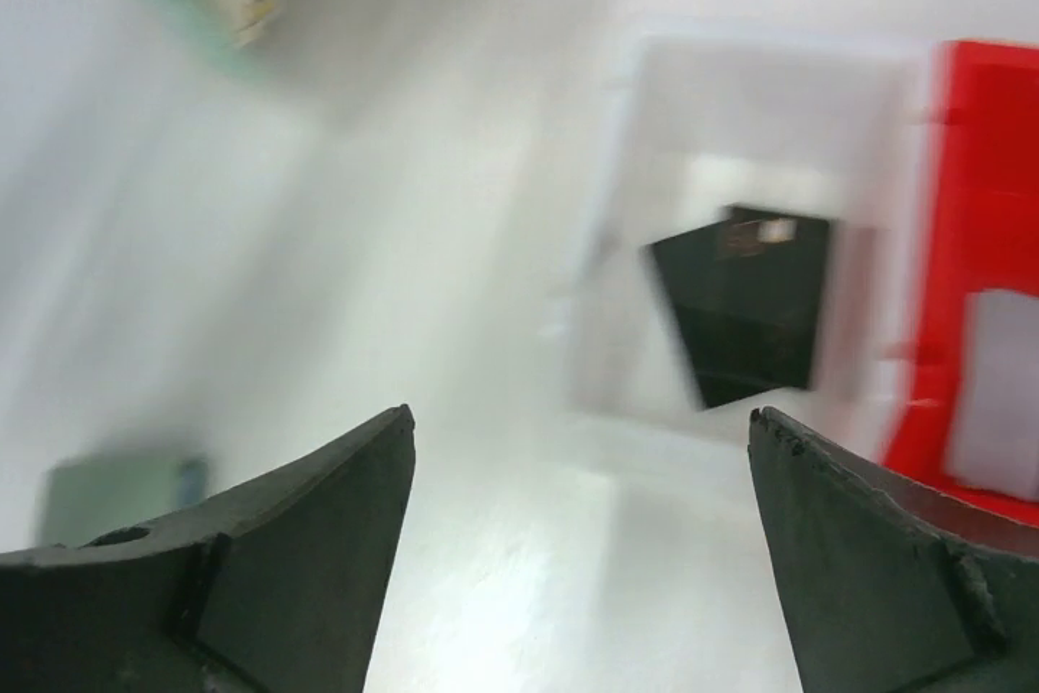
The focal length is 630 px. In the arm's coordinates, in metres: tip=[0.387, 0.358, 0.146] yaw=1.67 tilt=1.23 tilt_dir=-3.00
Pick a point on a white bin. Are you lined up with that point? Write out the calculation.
White bin: pixel (765, 119)
Going straight down, the gripper lands at: (616, 474)
Offset right in the picture ≈ 0.069 m
Offset up in the picture ≈ 0.150 m
Picture right, in the arm's axes = (cos(yaw), sin(yaw)) = (cos(1.67), sin(1.67)) = (-0.099, 0.995)
Picture up, in the arm's axes = (-sin(yaw), cos(yaw)) = (-0.995, -0.099)
Move = offset right × picture right + offset up × picture up = 0.069 × (-0.099, 0.995) + 0.150 × (-0.995, -0.099) = (-0.156, 0.054) m
New position = tip + move = (0.387, 0.358) + (-0.156, 0.054) = (0.231, 0.412) m
Length of the move = √((-0.156)² + 0.054²) = 0.165 m
Lined up (within 0.02 m)? 0.165 ≥ 0.02, so no
